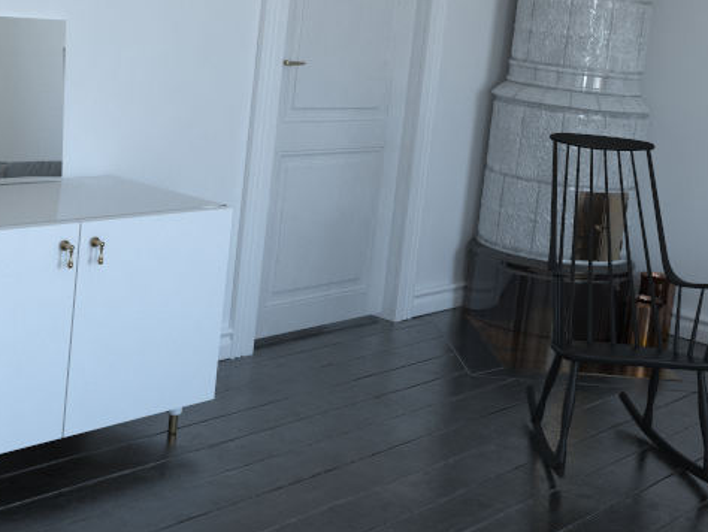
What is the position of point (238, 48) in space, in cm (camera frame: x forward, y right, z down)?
(471, -42, -79)

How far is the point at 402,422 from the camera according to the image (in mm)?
4533

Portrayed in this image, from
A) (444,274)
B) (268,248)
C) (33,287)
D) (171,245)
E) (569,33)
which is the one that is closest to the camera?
(33,287)

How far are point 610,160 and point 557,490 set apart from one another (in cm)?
209

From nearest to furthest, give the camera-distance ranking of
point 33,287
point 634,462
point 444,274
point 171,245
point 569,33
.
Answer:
point 33,287 < point 171,245 < point 634,462 < point 569,33 < point 444,274

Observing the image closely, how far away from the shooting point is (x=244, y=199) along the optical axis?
490 cm

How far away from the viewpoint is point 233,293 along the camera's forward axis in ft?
16.3

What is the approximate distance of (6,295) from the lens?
11.3 ft

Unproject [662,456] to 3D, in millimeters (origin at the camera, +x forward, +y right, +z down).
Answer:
(4487, 1034, 634)

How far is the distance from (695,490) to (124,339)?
1.84 metres

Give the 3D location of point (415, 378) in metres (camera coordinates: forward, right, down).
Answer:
(5.04, 0.23, 0.42)

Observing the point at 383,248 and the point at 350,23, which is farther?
the point at 383,248

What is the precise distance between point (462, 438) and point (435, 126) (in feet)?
5.94

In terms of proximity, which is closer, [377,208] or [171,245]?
[171,245]

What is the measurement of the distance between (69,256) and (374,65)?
2.21 m

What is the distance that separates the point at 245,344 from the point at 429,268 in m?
1.25

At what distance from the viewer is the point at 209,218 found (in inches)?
156

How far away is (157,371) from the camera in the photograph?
3943mm

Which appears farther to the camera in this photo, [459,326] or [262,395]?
[459,326]

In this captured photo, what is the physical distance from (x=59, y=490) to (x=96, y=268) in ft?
2.01

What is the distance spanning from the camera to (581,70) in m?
5.68

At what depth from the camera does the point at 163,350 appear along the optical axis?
394 centimetres

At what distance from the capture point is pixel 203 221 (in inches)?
156
